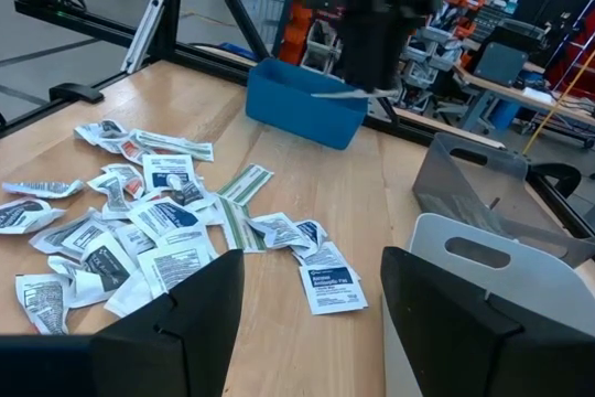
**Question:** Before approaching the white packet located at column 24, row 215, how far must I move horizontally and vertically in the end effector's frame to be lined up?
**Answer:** left: 212 mm and down: 55 mm

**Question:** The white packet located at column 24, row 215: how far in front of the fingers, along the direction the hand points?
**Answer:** 161 mm

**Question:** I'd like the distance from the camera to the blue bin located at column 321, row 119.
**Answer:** 532 mm

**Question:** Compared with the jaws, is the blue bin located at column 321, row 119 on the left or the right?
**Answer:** right

